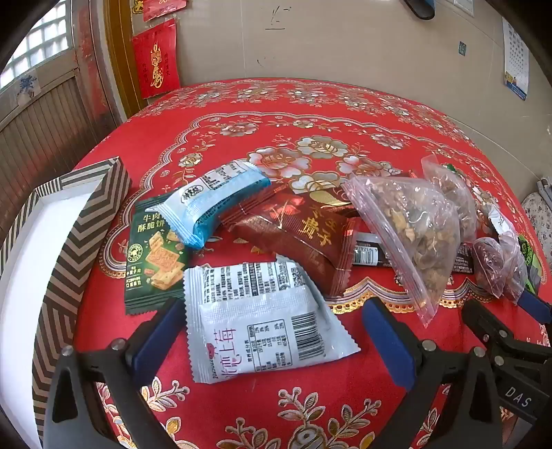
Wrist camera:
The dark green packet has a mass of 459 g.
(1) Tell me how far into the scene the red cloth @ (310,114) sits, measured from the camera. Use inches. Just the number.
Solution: 10.8
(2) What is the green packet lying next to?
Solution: The blue and white packet
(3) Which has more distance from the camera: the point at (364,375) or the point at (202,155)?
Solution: point at (202,155)
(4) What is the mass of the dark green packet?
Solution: The dark green packet has a mass of 459 g.
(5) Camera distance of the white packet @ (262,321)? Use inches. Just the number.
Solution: 3.5
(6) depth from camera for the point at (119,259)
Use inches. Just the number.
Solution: 5.1
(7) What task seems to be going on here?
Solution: A gripper seems to be about to pick up one of the packets.
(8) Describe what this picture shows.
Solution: Two black gripper arms with bluish-grey tips reach toward a pile of assorted wrapped packets on a patterned red surface, with a white container with striped edges at the left.
